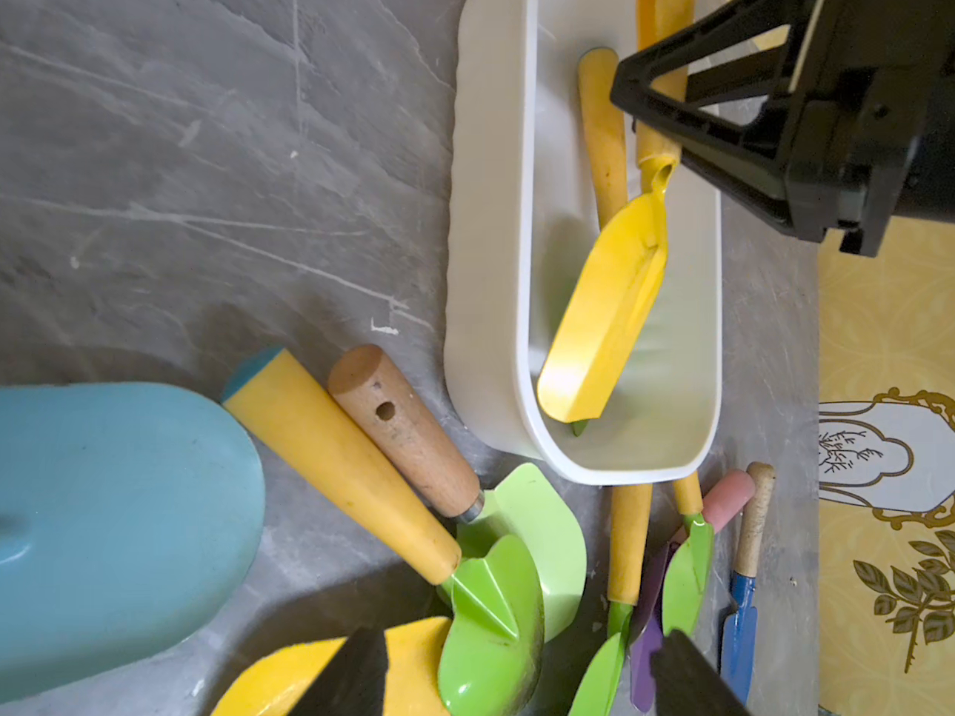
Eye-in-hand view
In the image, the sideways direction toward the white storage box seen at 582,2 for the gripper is right.
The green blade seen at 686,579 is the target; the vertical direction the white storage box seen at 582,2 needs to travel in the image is down.
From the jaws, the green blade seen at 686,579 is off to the right as seen in the photo.
